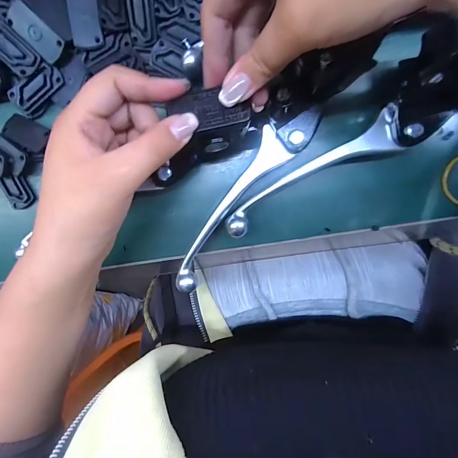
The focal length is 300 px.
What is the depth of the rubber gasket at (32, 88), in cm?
25.5
